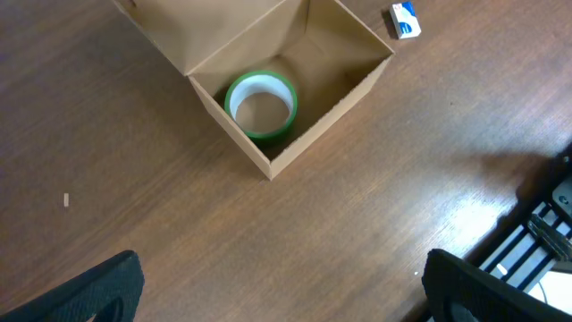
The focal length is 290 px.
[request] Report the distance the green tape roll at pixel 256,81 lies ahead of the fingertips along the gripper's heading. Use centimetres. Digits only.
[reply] 32.5
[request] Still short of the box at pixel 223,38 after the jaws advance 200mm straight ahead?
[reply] Yes.
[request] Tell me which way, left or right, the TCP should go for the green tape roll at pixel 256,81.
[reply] left
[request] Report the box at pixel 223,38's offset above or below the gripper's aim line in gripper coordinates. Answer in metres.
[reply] up: 0.053
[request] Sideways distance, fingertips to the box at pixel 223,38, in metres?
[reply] left: 0.070
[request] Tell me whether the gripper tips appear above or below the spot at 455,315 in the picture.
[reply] Above.
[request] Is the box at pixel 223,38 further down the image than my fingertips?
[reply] No.
